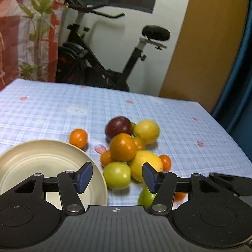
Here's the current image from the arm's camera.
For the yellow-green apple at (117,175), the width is 4.2 cm.
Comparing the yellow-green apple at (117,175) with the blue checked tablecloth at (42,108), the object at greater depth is the blue checked tablecloth.
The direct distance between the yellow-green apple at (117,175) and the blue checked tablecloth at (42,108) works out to 28.1 cm.
